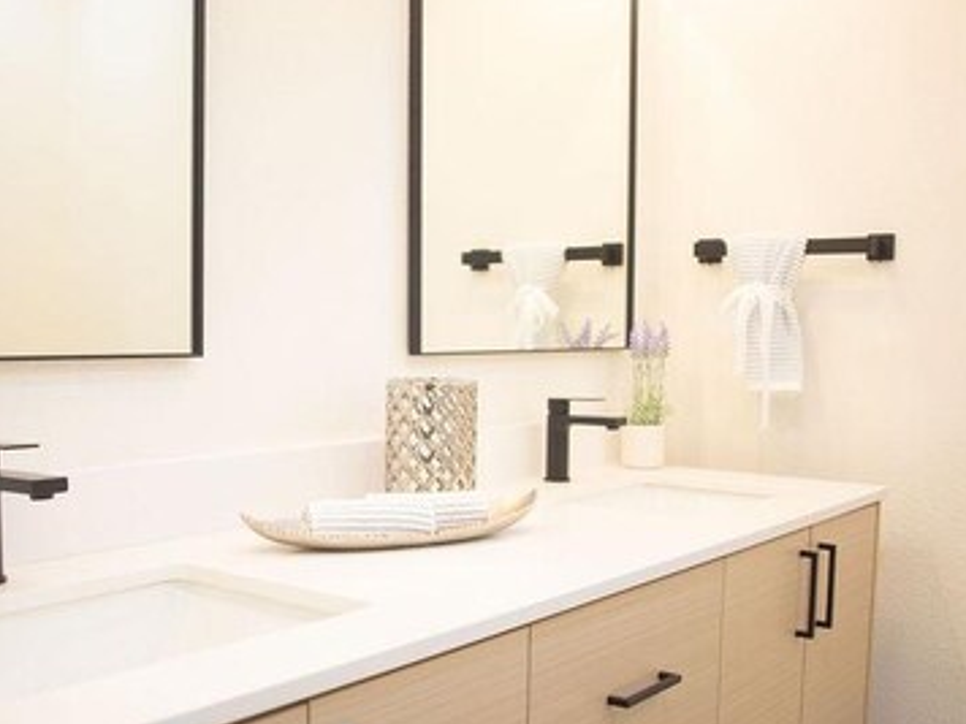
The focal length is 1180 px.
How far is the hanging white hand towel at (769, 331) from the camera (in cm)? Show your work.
Edges: (764, 236), (764, 427)
Physical span: about 38.0 cm
Span in pixels = 427 - 236 = 191 px
Distance from the camera = focal length * physical span / span in pixels = 1180 * 38.0 / 191 = 234.8 cm
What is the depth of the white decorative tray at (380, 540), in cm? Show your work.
Edges: (248, 529), (536, 501)
Physical span: about 37.8 cm
Span in pixels = sqrt((536 - 248)^2 + (529 - 501)^2) = 289 px
Distance from the camera = focal length * physical span / span in pixels = 1180 * 37.8 / 289 = 154.3 cm
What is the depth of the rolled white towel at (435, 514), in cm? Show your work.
Edges: (376, 513), (487, 510)
Physical span: about 15.2 cm
Span in pixels = sqrt((487 - 376)^2 + (513 - 510)^2) = 111 px
Distance from the camera = focal length * physical span / span in pixels = 1180 * 15.2 / 111 = 161.6 cm
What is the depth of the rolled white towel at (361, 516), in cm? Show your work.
Edges: (303, 514), (434, 514)
Physical span: about 17.4 cm
Span in pixels = 434 - 303 = 131 px
Distance from the camera = focal length * physical span / span in pixels = 1180 * 17.4 / 131 = 156.7 cm
